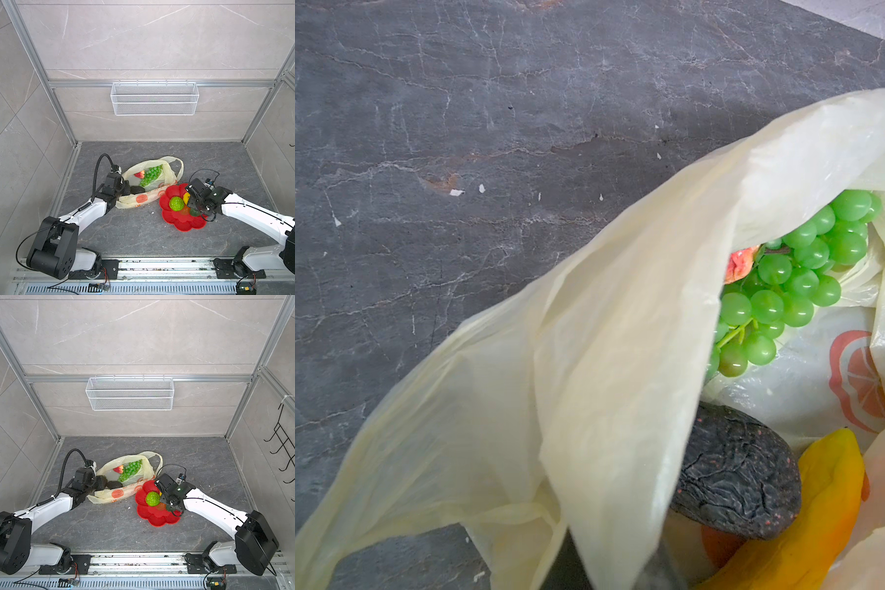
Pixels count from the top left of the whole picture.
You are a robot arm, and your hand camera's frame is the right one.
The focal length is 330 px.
In terms of distance to the camera, between the spot at column 819, row 93 and the grapes at pixel column 793, row 286 the larger belongs to the spot at column 819, row 93.
The camera depth at the spot at column 737, row 393 is 19.7 centimeters.
Looking through the camera, the banana at pixel column 821, row 511 is about 15.8 centimeters away.
Taking depth into account, the banana at pixel column 821, row 511 and the spot at column 368, row 383 are 22.5 centimeters apart.
Depth-wise, of the avocado at pixel column 739, row 485 and the spot at column 831, row 506, the nearer is the avocado at pixel column 739, row 485.
